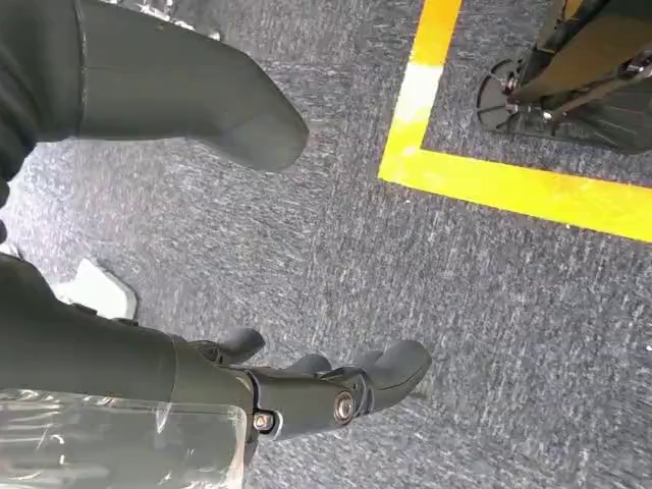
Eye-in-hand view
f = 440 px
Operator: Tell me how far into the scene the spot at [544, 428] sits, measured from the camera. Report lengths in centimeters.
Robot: 49.5 centimeters
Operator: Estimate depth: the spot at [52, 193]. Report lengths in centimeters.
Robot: 114.5 centimeters
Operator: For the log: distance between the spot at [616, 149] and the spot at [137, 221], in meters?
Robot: 0.847 meters
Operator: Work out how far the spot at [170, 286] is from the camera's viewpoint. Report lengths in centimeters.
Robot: 85.4 centimeters
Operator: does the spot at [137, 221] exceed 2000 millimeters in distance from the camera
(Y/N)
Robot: N
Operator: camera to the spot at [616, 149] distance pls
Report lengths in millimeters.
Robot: 457 millimeters
